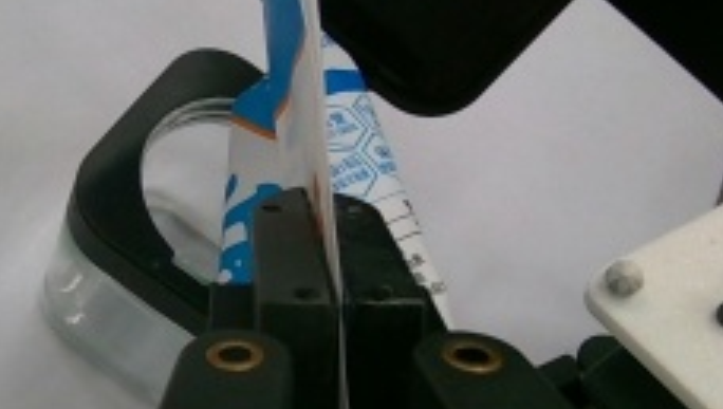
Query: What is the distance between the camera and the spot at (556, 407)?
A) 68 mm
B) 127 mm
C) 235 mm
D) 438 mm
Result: A
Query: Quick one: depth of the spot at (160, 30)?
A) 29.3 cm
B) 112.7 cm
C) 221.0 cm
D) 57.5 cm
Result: A
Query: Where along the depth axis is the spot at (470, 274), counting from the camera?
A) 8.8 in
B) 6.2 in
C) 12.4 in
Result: C
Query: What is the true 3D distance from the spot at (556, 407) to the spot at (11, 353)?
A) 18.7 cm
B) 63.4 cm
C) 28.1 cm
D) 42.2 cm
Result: A
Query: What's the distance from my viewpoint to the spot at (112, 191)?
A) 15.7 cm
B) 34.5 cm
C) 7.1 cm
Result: A
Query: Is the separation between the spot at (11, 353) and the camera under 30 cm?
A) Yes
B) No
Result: A
